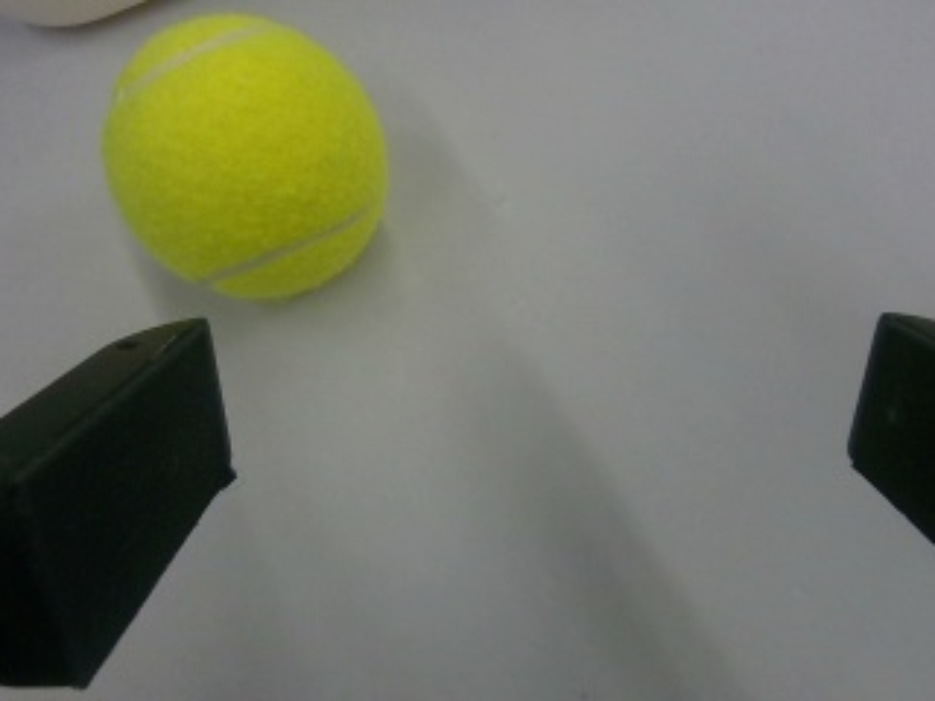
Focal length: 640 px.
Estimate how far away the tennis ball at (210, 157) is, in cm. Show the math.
Real size ≈ 6.3 cm
Edge pixels: (103, 157), (387, 157)
Size in the image = 387 - 103 = 284 px
Depth = focal length × real size / size in the image = 640 × 6.3 / 284 = 14.2 cm
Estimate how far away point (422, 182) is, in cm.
20.1
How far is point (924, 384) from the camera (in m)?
0.079
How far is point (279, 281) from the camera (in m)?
0.155
